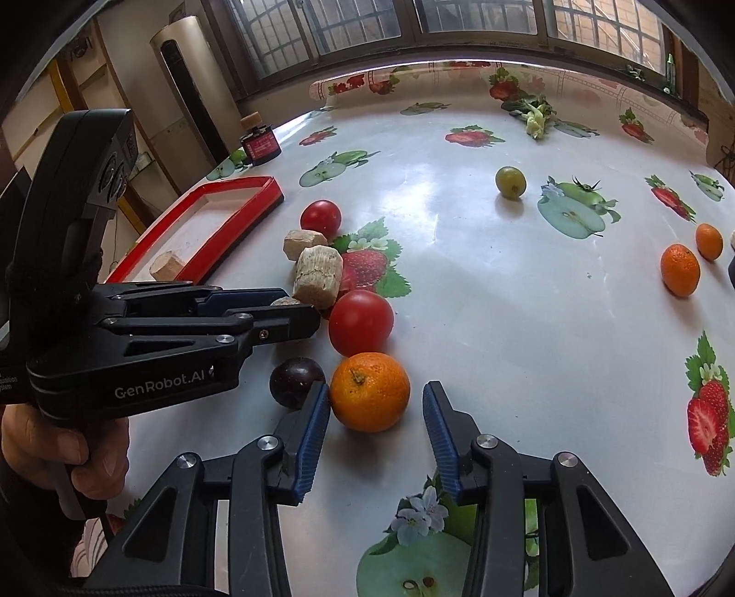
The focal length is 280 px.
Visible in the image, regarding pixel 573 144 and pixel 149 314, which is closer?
pixel 149 314

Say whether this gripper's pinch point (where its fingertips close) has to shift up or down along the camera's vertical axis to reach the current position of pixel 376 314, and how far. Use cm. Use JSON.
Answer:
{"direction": "up", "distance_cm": 3.7}

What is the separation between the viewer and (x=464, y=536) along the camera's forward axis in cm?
8.7

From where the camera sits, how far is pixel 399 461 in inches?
4.47

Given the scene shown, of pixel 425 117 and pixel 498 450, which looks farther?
pixel 425 117

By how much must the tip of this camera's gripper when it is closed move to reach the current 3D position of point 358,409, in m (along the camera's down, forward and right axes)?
(0.000, -0.022, -0.007)

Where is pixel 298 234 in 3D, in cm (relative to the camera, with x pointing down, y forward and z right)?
(-5.8, 18.9, -5.4)

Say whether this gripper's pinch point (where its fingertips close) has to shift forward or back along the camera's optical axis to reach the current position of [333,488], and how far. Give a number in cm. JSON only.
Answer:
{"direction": "back", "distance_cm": 1.8}

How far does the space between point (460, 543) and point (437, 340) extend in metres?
0.101

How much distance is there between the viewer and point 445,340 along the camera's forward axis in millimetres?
143

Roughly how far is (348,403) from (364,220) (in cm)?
15.8

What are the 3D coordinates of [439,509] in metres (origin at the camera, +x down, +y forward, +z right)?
(0.081, 0.097, 0.027)

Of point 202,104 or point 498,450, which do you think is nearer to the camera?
point 498,450

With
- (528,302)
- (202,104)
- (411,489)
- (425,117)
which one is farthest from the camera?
(202,104)

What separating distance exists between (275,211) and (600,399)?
31.2 centimetres

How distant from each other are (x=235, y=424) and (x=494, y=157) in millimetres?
325

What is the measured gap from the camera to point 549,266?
15.3cm

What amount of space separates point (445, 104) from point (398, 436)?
54.3 cm

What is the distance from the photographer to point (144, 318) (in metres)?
0.088

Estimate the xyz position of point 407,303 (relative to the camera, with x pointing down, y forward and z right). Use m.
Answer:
(-0.007, 0.162, 0.019)

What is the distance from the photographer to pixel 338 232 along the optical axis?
21.8cm

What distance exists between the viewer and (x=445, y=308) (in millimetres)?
154

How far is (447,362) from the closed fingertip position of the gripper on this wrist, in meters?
0.038

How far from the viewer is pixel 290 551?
3.73 inches

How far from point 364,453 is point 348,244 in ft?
0.479

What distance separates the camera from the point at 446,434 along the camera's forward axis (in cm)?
8.4

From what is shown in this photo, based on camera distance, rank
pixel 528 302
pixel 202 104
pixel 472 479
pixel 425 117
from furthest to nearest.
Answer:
pixel 202 104, pixel 425 117, pixel 528 302, pixel 472 479
